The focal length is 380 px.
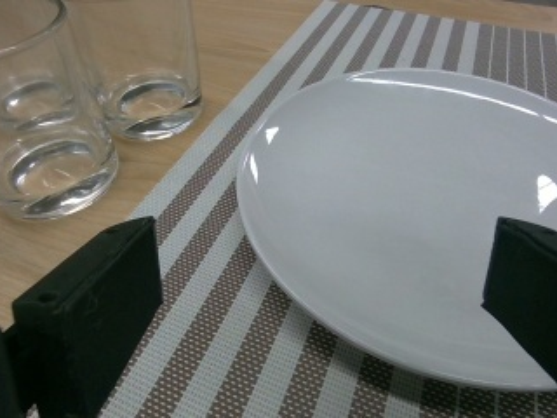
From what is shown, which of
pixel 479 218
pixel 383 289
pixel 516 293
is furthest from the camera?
pixel 479 218

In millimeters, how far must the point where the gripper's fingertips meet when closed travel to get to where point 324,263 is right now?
54

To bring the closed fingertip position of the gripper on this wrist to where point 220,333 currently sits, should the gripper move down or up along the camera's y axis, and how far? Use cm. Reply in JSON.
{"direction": "down", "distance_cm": 4.3}

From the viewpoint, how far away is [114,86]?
0.670ft

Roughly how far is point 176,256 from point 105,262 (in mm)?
104

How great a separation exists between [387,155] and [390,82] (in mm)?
63

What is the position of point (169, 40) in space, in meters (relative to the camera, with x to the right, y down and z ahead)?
(-0.056, -0.087, 0.197)

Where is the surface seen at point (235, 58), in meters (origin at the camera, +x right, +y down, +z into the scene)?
(-0.034, -0.120, 0.301)

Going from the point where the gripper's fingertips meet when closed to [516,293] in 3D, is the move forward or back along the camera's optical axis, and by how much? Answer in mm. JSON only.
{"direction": "back", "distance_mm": 36}

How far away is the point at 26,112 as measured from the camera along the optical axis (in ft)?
0.499

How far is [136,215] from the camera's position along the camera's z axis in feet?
0.635

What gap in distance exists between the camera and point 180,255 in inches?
6.91

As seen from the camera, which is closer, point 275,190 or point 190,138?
point 275,190

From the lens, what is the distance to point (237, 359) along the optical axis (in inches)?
5.62

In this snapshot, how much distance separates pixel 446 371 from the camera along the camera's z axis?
4.69 inches

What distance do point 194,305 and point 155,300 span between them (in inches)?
2.90

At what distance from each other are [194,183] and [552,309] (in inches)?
6.79

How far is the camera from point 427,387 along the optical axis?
0.439 feet

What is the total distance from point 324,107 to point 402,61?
105 mm

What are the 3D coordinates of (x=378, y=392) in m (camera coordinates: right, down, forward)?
(0.036, 0.065, 0.133)

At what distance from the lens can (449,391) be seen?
133 millimetres

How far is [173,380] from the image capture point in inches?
5.45

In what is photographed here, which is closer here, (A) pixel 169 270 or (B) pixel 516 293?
(B) pixel 516 293

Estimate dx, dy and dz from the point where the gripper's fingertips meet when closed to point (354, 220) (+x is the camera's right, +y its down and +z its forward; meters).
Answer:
(0.025, -0.001, 0.070)

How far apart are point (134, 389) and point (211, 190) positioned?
101 millimetres

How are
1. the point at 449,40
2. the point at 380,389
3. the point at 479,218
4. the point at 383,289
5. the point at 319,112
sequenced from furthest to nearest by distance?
1. the point at 449,40
2. the point at 319,112
3. the point at 479,218
4. the point at 383,289
5. the point at 380,389
